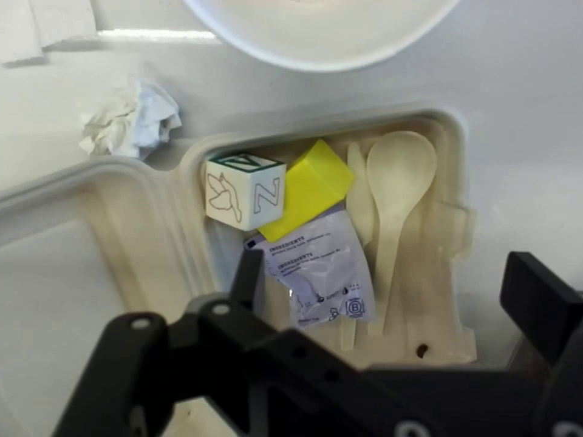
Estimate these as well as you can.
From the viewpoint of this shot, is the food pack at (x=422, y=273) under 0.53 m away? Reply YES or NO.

YES.

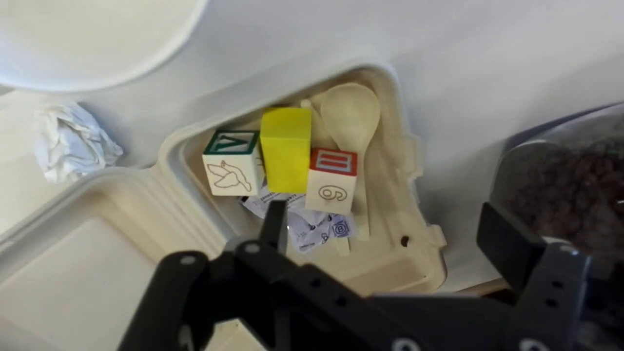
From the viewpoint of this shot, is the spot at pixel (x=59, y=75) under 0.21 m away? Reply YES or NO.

YES.

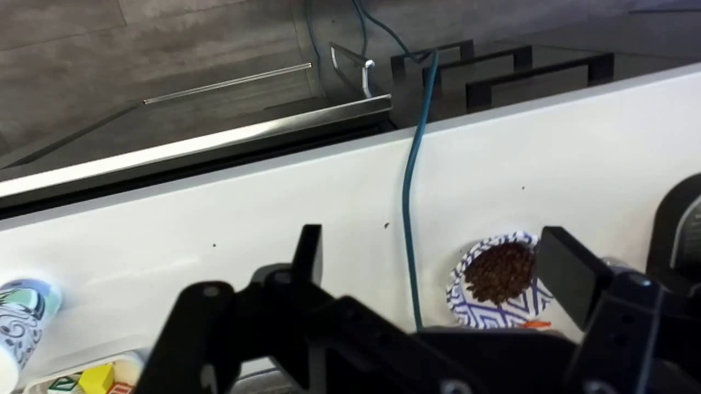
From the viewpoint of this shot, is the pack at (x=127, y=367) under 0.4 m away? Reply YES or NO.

NO.

